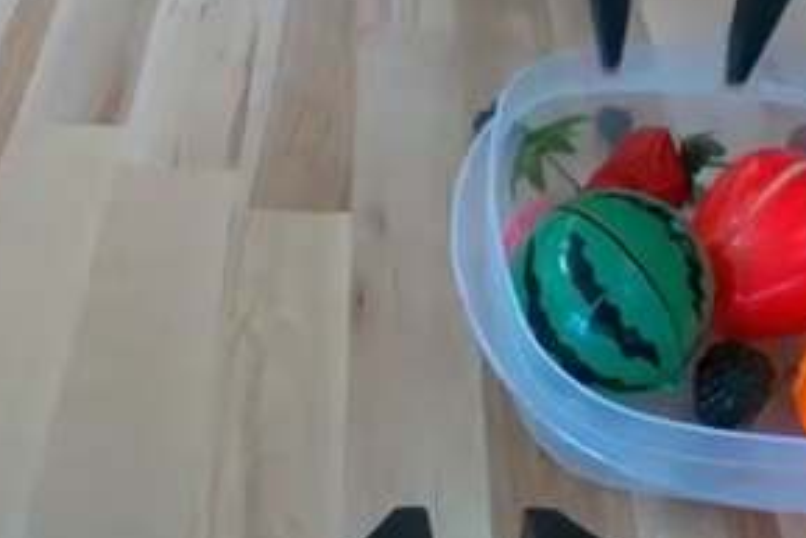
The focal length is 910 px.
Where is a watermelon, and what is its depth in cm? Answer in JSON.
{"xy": [609, 263], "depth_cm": 24.1}
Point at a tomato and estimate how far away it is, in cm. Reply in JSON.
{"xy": [782, 221], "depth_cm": 25.6}
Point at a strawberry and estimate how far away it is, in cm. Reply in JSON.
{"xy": [654, 165], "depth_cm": 29.4}
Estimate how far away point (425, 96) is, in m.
0.375
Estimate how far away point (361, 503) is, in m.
0.268
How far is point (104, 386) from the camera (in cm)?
28.5
